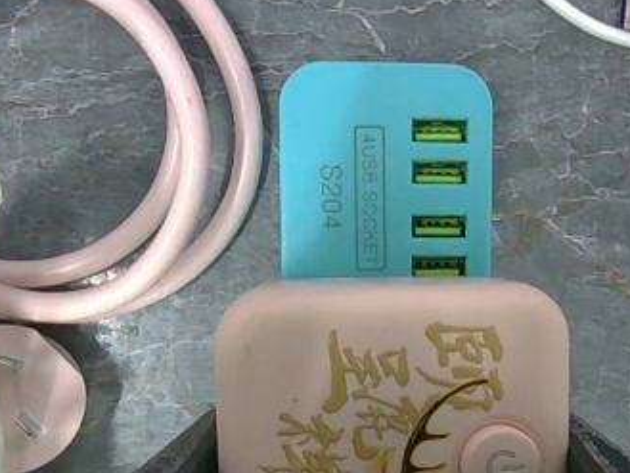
Question: In the direction the gripper is pointing, would moving 2 centimetres take the fingertips beyond the teal power strip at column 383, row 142?
Answer: No

Question: Is the teal power strip misaligned with the gripper's pointing axis by more than 5.1 centimetres?
Answer: No

